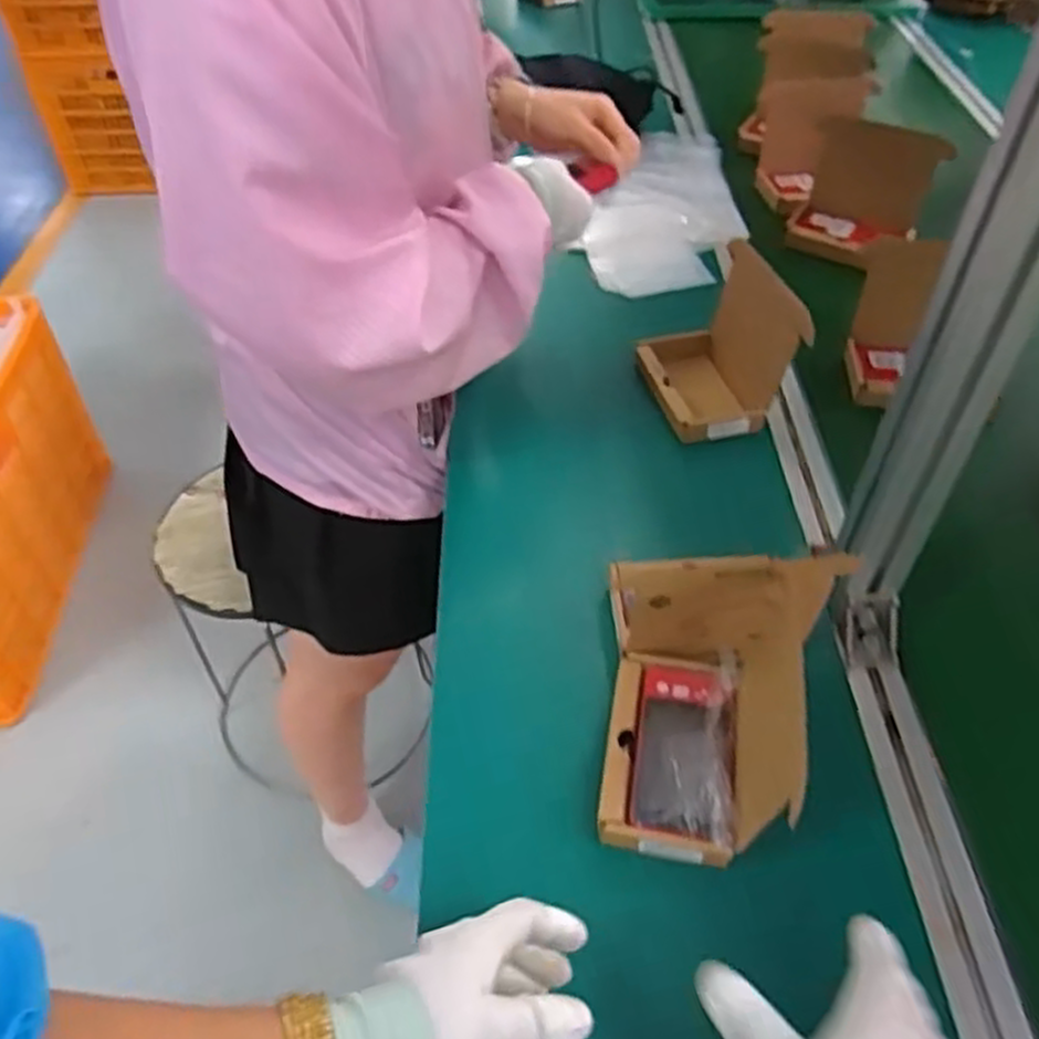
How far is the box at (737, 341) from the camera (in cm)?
83.1
